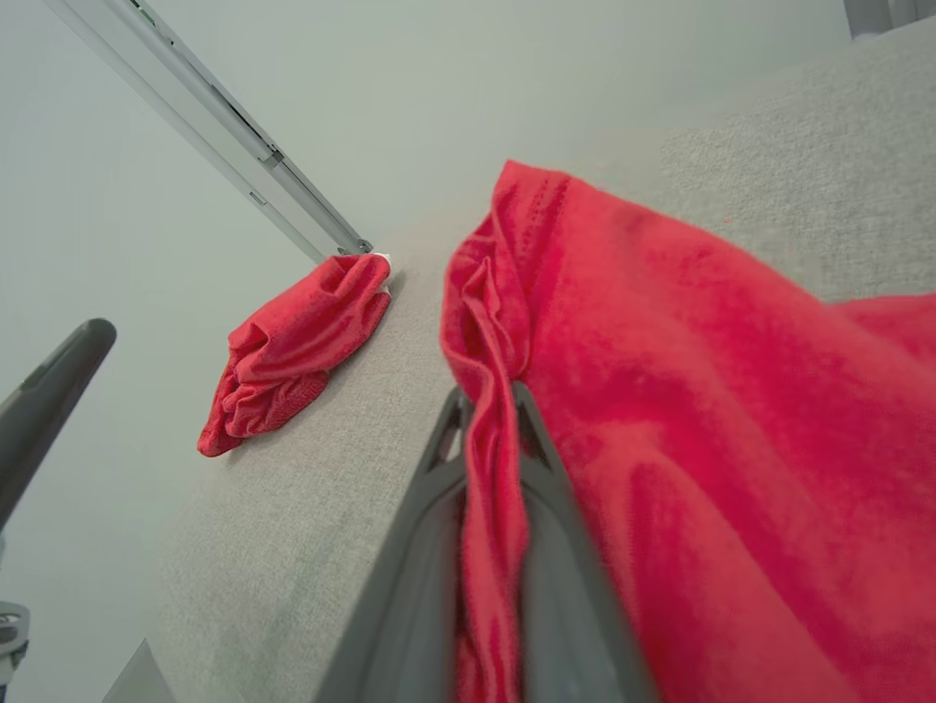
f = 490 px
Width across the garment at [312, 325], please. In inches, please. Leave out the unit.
3.0
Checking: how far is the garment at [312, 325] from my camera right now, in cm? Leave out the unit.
35.9
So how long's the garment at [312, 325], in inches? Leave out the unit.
7.7
